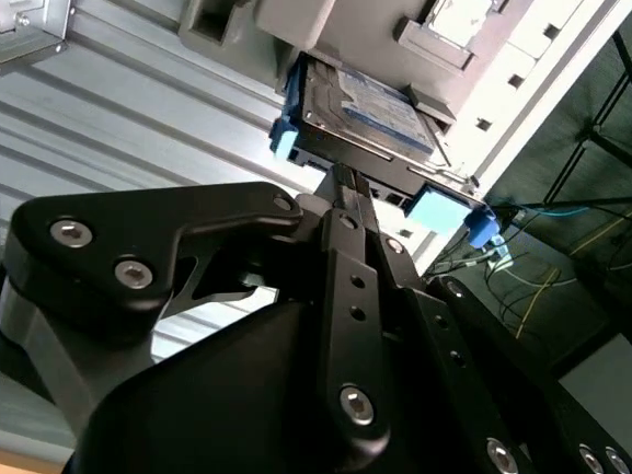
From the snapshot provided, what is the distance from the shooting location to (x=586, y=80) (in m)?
1.136

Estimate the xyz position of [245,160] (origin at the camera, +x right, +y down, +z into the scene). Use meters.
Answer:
(-0.061, -0.066, 0.373)

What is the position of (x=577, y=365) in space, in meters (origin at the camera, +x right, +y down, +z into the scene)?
(1.028, 0.503, 1.698)

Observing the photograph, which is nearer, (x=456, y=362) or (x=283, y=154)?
(x=456, y=362)

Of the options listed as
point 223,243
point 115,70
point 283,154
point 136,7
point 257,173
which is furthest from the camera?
point 257,173

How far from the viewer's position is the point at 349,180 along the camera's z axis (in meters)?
0.158

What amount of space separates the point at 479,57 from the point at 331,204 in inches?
9.39

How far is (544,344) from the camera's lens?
1.672m

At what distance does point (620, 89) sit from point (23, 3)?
1.343 meters

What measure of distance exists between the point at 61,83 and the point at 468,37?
1.017 ft

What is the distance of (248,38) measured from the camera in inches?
12.26

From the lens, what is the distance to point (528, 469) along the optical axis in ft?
0.223

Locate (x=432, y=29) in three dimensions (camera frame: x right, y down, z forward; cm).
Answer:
(8.1, -14.4, 29.5)

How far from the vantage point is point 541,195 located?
1.324 metres

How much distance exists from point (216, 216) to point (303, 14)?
12.0 centimetres

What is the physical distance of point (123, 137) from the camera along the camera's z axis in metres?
0.360

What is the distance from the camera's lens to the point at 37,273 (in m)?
0.068

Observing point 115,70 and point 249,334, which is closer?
point 249,334

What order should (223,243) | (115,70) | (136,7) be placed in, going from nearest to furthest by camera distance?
(223,243), (136,7), (115,70)

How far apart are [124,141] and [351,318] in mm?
340

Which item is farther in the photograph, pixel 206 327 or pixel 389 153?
pixel 206 327

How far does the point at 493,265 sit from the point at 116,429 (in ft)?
5.001

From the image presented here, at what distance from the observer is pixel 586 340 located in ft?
5.430
